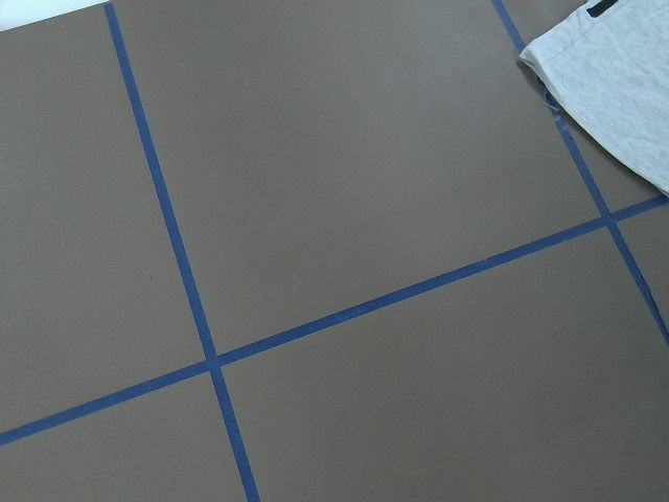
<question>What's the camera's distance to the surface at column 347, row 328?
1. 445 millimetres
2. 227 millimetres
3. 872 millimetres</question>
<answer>1. 445 millimetres</answer>
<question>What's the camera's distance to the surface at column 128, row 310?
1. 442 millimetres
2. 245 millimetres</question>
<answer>1. 442 millimetres</answer>
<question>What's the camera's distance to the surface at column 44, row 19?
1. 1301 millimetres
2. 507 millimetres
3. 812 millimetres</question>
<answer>2. 507 millimetres</answer>
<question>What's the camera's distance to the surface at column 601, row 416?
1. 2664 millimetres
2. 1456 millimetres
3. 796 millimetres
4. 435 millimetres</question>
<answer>4. 435 millimetres</answer>
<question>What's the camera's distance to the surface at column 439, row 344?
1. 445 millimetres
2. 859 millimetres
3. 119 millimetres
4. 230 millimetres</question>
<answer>1. 445 millimetres</answer>
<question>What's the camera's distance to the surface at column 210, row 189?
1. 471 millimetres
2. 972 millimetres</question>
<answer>1. 471 millimetres</answer>
